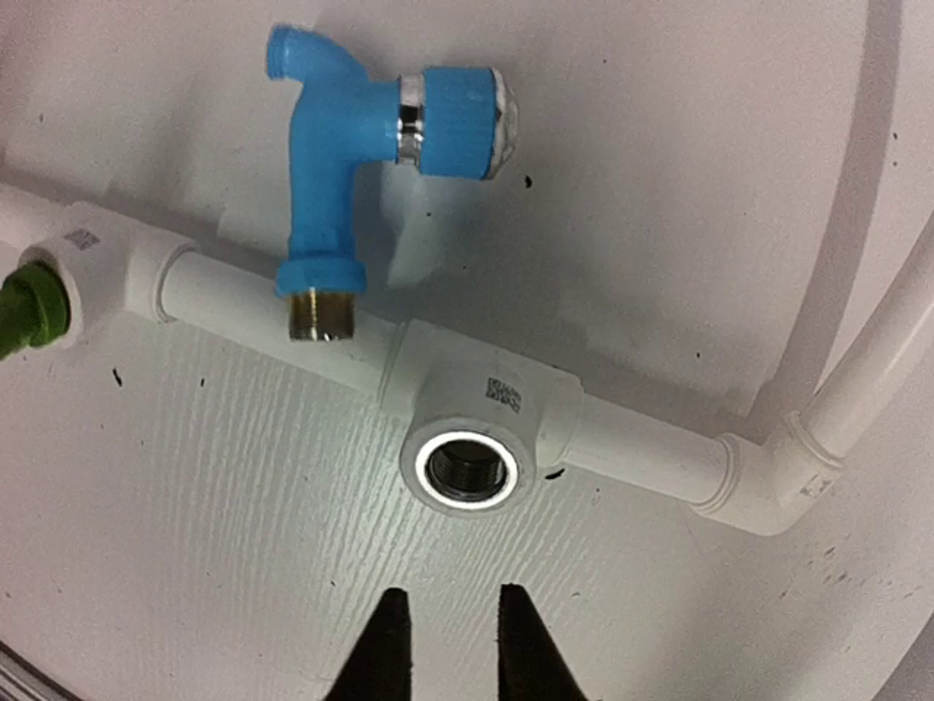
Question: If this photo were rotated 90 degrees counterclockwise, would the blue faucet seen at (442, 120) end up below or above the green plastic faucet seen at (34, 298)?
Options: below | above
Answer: above

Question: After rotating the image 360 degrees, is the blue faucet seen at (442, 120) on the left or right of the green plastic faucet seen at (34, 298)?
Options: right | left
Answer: right

